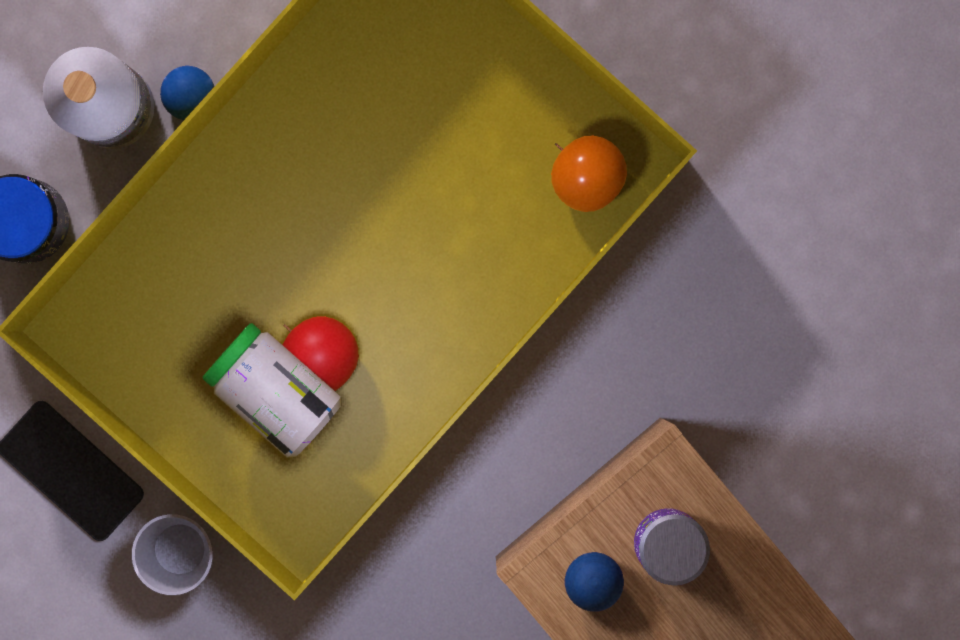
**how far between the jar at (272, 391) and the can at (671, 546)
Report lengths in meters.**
~0.48 m

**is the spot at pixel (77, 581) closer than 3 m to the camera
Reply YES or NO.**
NO

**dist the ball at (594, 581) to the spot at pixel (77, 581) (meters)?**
~0.63 m

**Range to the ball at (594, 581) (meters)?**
~3.40 m

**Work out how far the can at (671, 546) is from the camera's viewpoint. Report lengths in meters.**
~3.34 m

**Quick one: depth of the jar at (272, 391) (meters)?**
~3.59 m

